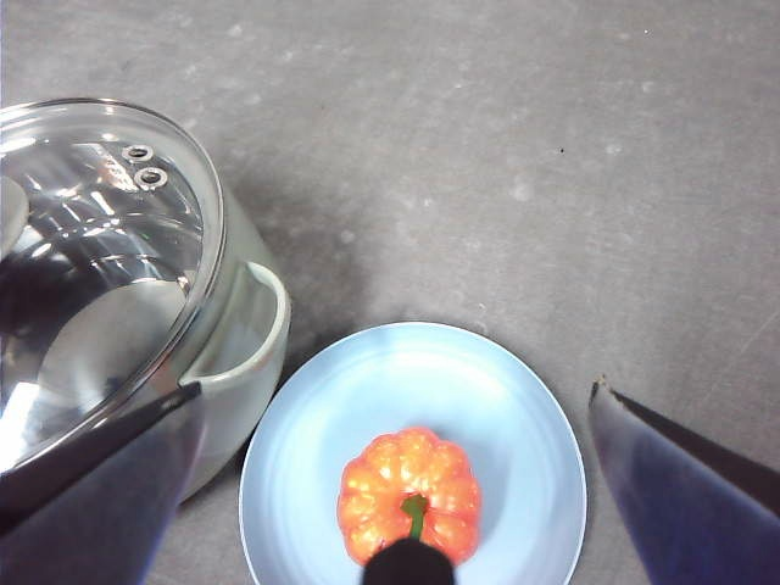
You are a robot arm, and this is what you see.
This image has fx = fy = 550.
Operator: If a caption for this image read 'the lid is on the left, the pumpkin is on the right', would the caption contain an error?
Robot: No
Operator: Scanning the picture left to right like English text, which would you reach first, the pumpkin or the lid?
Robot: The lid
